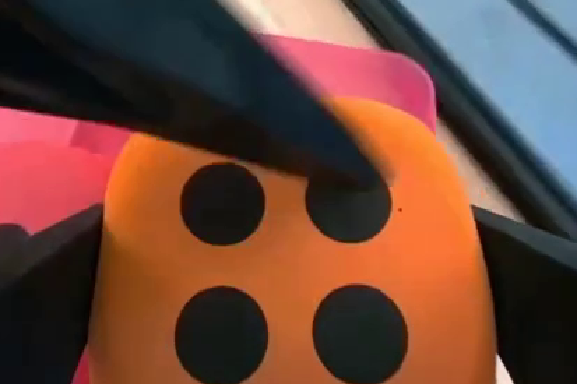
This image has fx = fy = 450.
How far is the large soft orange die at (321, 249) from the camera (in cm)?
9.0
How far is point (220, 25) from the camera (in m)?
0.070
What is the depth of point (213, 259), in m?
0.089
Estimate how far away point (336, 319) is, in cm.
8.7
